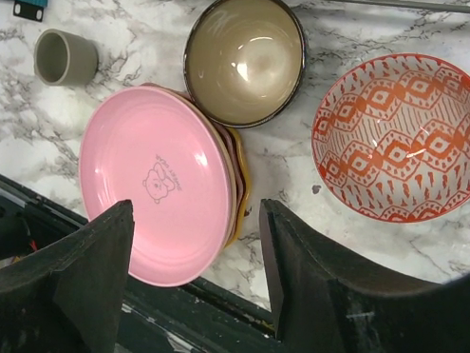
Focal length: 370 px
Which is the narrower of the two in the real world, the small grey-green cup or the red-patterned bowl at (404, 140)? The small grey-green cup.
hey, quick one: if someone slid the small grey-green cup over to the red-patterned bowl at (404, 140), would it be getting closer to the camera or farther from it? Closer.
To get to the red-patterned bowl at (404, 140) in this view, which way must the brown bowl at (244, 52) slide, left or right? Right.
